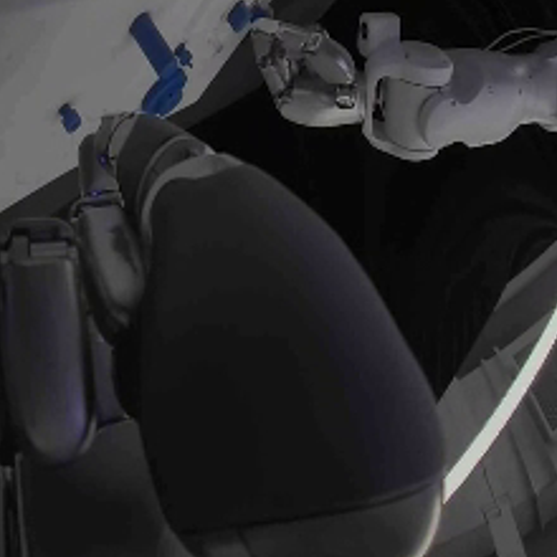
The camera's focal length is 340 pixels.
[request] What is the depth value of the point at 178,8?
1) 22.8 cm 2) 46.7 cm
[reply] 1
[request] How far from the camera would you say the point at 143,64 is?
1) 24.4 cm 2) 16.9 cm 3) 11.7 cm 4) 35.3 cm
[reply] 1
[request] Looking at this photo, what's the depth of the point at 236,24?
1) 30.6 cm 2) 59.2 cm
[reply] 1
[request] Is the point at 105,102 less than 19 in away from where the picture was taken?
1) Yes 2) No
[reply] 1
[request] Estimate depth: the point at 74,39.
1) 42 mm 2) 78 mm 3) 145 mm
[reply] 3
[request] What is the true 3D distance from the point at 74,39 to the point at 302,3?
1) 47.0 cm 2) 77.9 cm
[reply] 1
